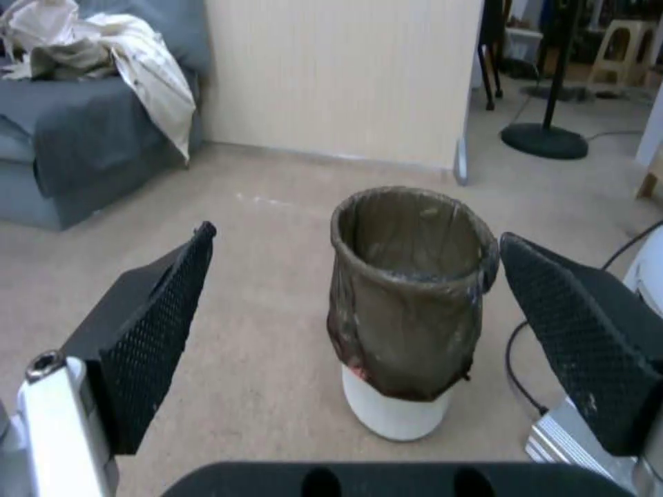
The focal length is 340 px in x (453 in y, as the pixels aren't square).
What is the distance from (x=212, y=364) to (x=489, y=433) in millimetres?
521

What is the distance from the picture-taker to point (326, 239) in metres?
1.044

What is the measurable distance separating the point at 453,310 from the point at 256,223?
0.770 metres

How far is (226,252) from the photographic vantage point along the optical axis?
0.964 meters

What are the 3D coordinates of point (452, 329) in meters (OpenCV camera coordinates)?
(0.169, 0.083, 0.475)

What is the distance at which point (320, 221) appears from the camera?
1125 millimetres

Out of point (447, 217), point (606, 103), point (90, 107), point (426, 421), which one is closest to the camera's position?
point (426, 421)

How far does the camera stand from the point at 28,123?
0.897 m

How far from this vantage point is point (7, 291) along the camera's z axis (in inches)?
31.55

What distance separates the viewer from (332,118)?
5.022 feet

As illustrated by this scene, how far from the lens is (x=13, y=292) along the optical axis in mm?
802

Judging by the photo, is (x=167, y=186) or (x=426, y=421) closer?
(x=426, y=421)

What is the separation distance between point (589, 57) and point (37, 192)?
481.7 cm

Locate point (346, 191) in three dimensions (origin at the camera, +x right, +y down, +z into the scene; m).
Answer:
(0.052, -0.173, 1.304)

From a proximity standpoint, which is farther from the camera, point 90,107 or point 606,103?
point 606,103

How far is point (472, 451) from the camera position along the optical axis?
0.549 meters

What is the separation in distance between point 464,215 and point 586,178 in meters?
1.275

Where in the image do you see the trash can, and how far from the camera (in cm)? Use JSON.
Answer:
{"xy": [407, 311], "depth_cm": 45.5}
